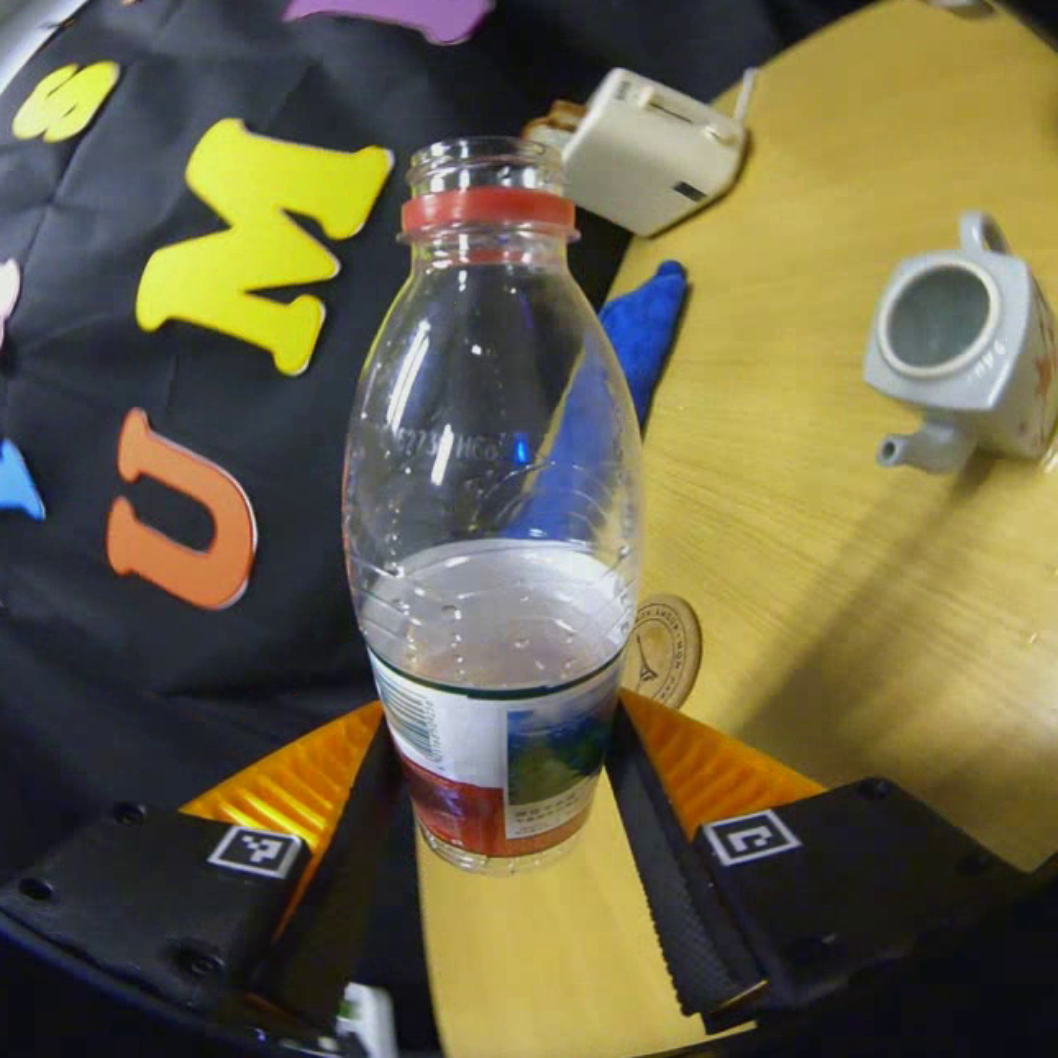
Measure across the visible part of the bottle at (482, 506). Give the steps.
Physical span ~ 5.5 cm
Edge pixels: (343, 506), (640, 506)
Apparent span = 640 - 343 = 297 px
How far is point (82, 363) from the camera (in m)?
0.575
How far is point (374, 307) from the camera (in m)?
0.565
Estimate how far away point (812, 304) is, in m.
0.264
